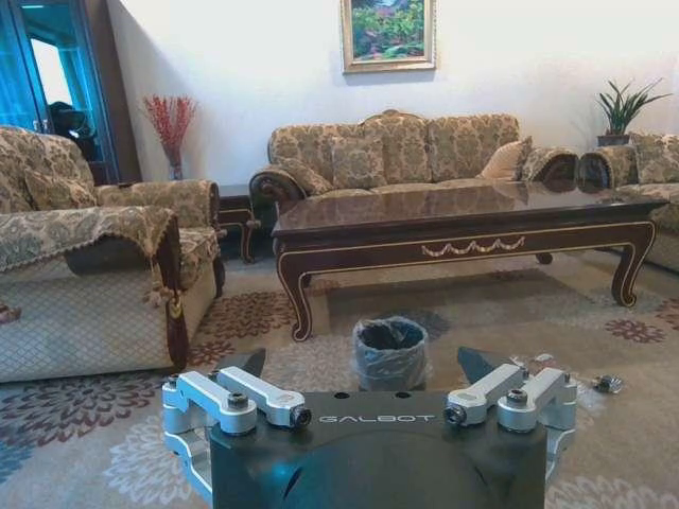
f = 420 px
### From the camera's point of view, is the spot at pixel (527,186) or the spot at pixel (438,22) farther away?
spot at pixel (438,22)

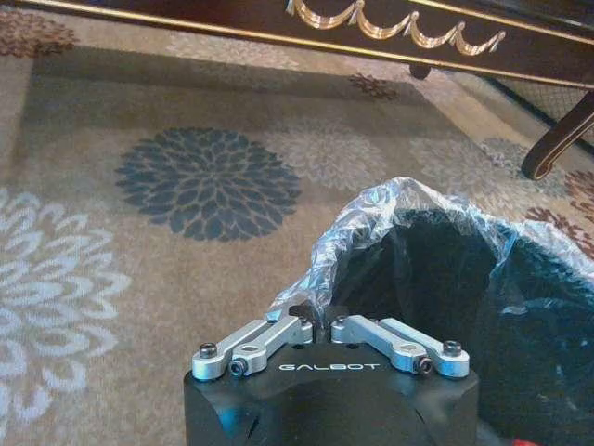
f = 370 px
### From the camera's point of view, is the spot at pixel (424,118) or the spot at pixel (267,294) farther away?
spot at pixel (424,118)

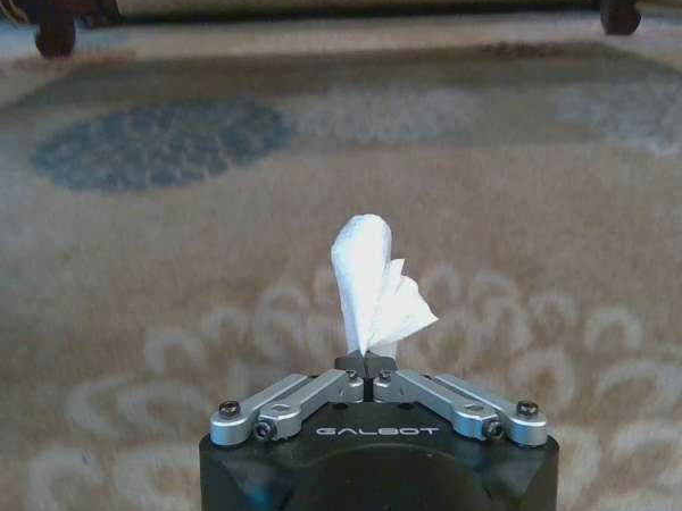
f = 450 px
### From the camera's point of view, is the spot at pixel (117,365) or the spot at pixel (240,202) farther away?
spot at pixel (240,202)

